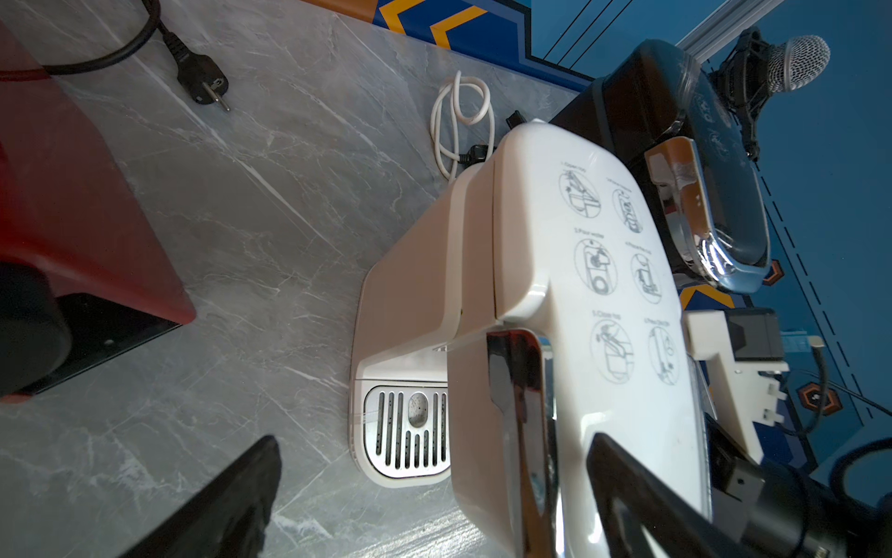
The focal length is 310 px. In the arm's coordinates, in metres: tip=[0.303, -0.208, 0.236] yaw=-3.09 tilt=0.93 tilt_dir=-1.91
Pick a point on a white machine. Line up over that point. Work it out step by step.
White machine: pixel (518, 342)
Going straight down, the gripper lands at: (323, 418)
Gap right in the image ≈ 0.029 m
Gap up in the image ≈ 0.032 m
Image right, in the arm's axes = (cos(yaw), sin(yaw)) = (cos(-3.09), sin(-3.09)) = (-0.999, -0.052)
Image up, in the arm's axes = (-sin(yaw), cos(yaw)) = (0.052, -0.999)
Move = gap right · image right + gap up · image up = 0.029 · (-0.999, -0.052) + 0.032 · (0.052, -0.999) = (-0.027, -0.033) m
Target = tip + move = (0.303, -0.208) + (-0.027, -0.033) = (0.276, -0.241) m
Length of the move = √((-0.027)² + (-0.033)²) = 0.043 m
Lined up to begin with (within 0.02 m)? 0.043 ≥ 0.02, so no
